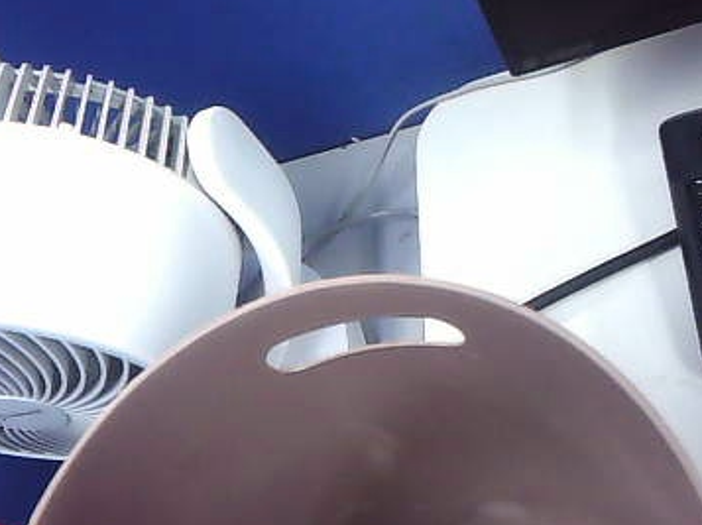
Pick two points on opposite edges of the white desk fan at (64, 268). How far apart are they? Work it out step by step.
Actual span ≈ 21.3 cm
Opposite edges: (15, 455), (114, 84)
Span in the image = √((114 − 15)² + (455 − 84)²) = 384 px
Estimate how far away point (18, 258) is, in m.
0.386
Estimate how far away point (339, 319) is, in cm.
28.2
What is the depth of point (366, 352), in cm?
30.6
